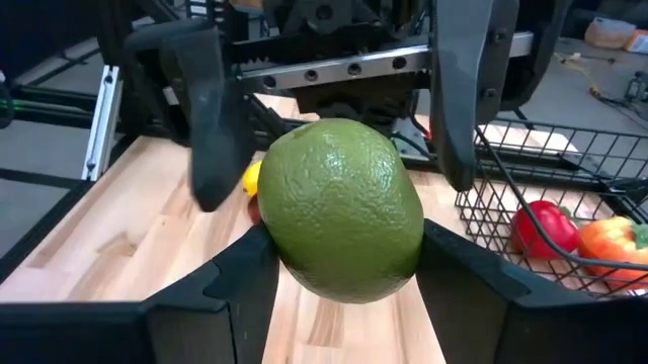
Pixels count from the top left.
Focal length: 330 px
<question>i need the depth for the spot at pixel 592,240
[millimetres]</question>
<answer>369 mm.</answer>
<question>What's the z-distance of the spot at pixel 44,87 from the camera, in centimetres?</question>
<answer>53.1 cm.</answer>
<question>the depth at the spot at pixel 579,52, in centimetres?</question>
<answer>399.5 cm.</answer>
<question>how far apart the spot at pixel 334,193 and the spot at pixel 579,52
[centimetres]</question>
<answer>525.8 cm.</answer>
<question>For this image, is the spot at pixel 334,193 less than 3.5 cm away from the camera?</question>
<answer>No.</answer>
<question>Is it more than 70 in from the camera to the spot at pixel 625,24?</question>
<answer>Yes.</answer>
